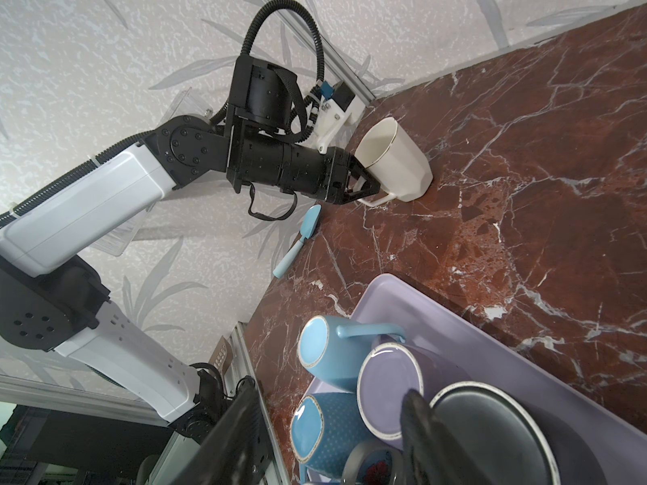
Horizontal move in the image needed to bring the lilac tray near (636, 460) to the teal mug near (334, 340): left.
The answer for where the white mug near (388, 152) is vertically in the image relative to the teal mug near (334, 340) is up.
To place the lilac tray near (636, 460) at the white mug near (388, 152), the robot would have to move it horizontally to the left in the image.
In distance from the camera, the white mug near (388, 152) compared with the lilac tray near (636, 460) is farther.
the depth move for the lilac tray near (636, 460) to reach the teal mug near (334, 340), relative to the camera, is farther
